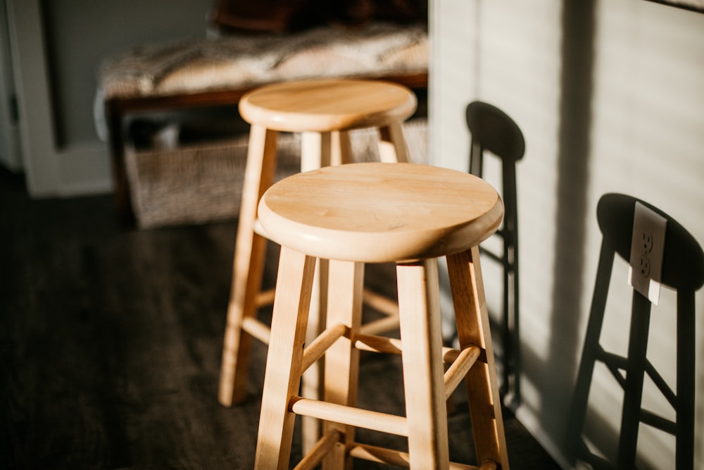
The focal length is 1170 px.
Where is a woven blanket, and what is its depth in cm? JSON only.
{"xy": [264, 59], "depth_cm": 275.4}
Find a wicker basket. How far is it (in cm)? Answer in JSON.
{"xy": [222, 174], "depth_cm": 279.1}
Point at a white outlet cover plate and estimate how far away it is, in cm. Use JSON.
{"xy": [647, 252], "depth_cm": 152.8}
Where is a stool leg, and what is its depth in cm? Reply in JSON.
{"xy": [317, 301], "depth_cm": 177.3}
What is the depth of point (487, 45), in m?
1.84
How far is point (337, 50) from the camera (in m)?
2.82
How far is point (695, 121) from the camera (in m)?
1.44
